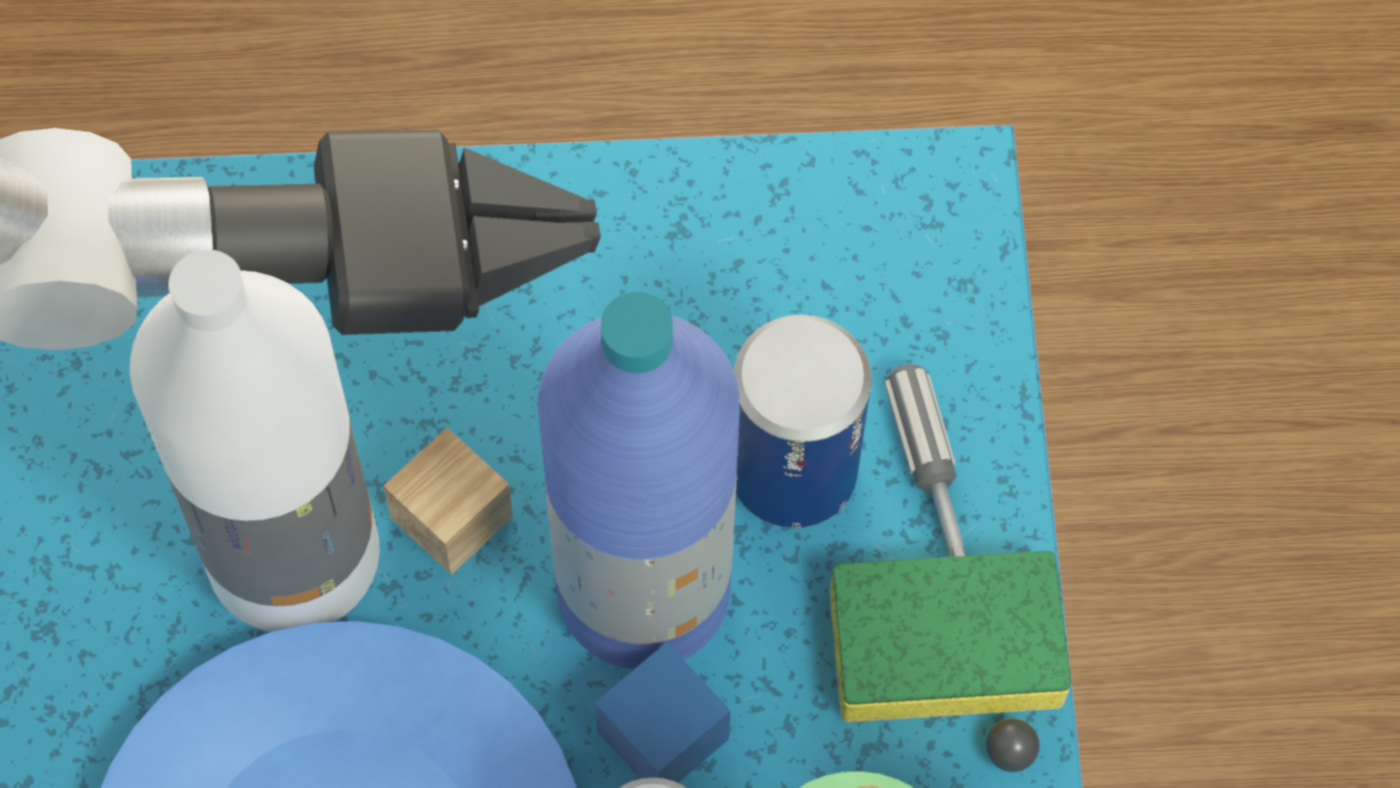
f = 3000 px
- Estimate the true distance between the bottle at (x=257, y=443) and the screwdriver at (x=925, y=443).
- 0.38 m
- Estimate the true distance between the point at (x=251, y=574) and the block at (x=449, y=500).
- 0.11 m
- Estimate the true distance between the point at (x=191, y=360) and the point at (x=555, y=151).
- 0.40 m
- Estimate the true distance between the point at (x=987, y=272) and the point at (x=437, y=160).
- 0.31 m
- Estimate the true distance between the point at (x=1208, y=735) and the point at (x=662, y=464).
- 1.16 m
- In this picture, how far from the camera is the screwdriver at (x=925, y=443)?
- 1.52 m
